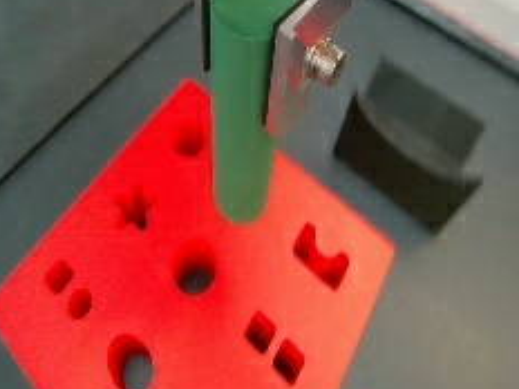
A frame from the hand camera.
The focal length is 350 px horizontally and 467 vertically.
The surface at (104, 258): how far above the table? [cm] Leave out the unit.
4.9

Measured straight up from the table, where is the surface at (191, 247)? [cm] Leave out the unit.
3.9

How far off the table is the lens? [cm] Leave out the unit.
31.3

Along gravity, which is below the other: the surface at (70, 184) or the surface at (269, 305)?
surface at (70, 184)

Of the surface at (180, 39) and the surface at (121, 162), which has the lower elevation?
surface at (180, 39)

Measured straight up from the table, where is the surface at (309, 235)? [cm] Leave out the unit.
4.0

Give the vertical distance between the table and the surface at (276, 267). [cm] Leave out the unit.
4.9

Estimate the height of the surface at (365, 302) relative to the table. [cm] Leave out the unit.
5.0

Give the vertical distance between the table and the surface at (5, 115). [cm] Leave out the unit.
3.3

